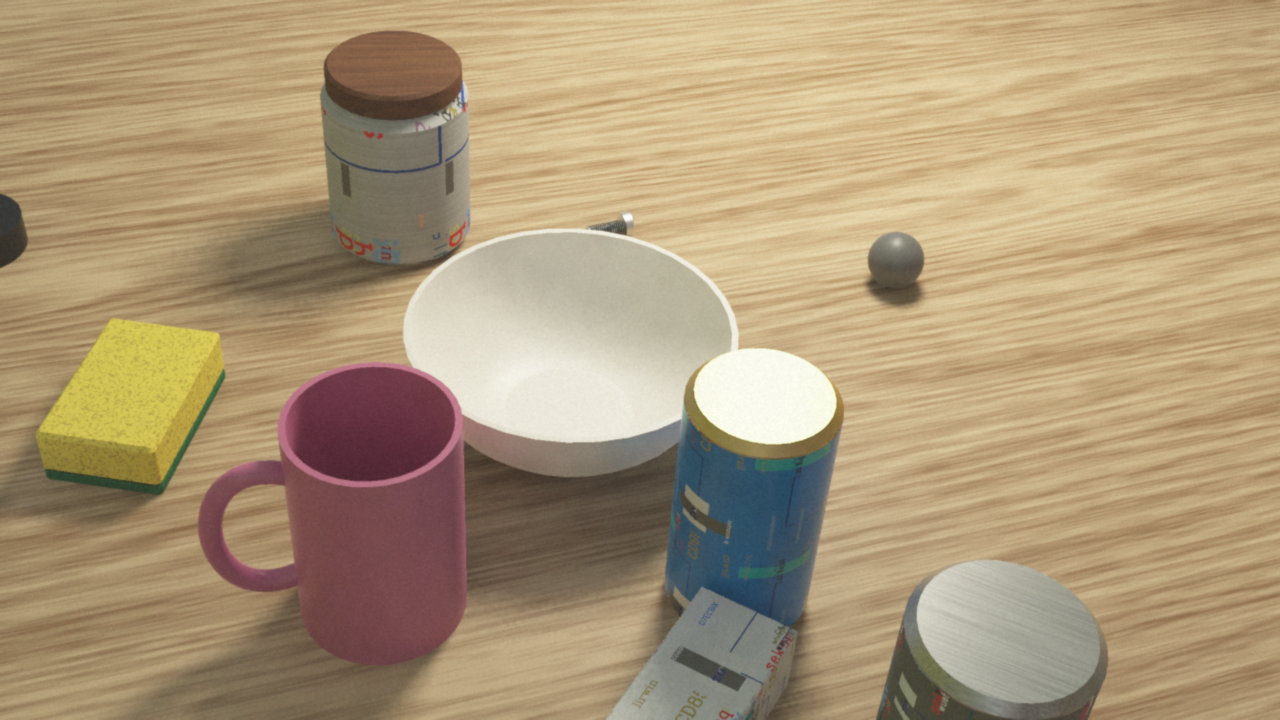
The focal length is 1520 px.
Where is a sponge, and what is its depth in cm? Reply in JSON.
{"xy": [132, 407], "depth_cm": 72.7}
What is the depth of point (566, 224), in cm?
91.3
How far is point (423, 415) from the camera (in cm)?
65.2
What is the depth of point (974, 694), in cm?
52.9
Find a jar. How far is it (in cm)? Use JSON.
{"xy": [396, 146], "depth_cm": 81.4}
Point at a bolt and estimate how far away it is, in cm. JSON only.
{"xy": [617, 225], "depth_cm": 89.8}
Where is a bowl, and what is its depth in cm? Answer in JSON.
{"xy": [568, 346], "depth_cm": 81.6}
